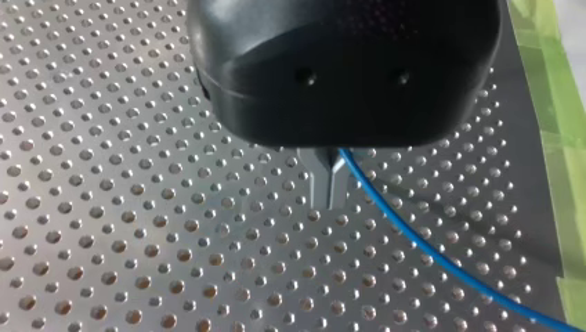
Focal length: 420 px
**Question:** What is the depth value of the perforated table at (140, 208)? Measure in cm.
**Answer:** 27.8

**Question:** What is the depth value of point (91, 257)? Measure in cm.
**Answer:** 25.9

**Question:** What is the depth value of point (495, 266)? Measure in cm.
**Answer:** 29.4

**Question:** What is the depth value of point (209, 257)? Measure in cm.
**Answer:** 26.9

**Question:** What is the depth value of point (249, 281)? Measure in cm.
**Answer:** 26.5

